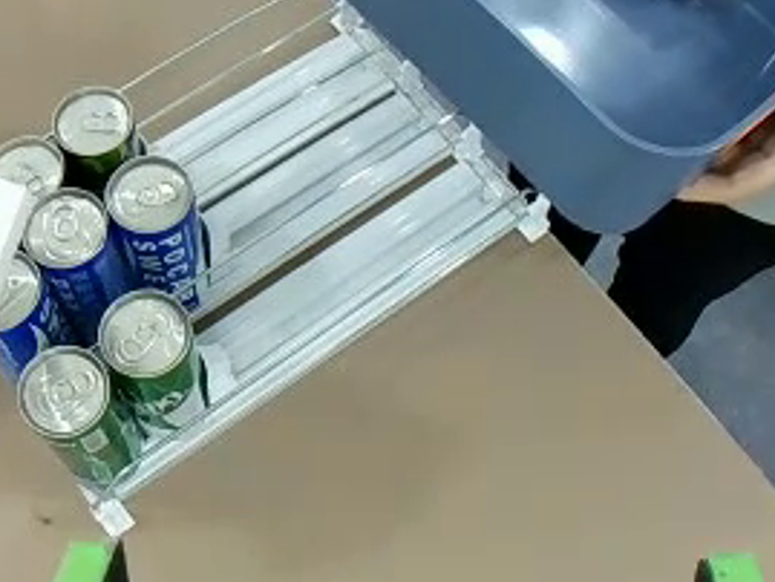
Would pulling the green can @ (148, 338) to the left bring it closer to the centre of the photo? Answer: No
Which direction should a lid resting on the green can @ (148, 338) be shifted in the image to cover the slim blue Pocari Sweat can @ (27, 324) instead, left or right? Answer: Left
